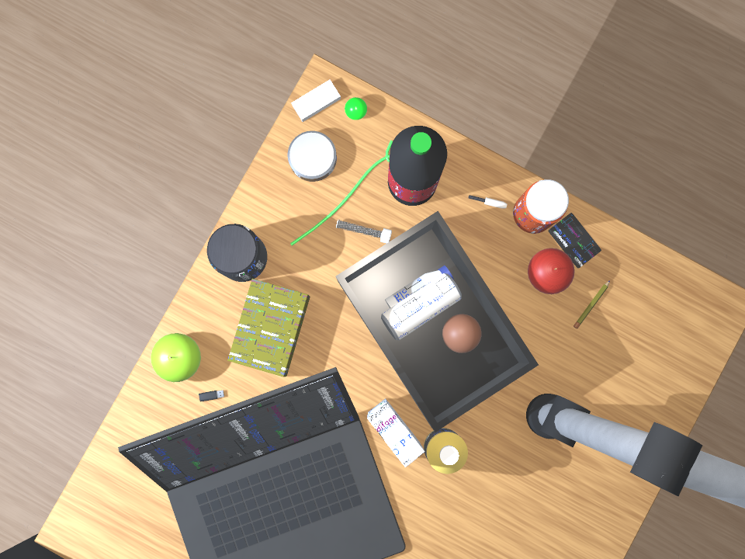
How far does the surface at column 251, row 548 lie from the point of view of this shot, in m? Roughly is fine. 1.6 meters
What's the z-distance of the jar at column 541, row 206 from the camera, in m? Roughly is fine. 1.6 meters
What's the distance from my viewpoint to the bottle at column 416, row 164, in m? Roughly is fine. 1.4 meters
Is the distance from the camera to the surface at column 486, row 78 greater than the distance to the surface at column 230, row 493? yes
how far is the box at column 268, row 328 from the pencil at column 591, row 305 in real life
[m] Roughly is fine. 0.6 meters
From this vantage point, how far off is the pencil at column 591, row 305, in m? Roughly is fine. 1.7 meters
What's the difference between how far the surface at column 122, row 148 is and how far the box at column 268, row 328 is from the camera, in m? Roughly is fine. 0.9 meters
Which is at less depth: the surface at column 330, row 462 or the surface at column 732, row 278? the surface at column 330, row 462
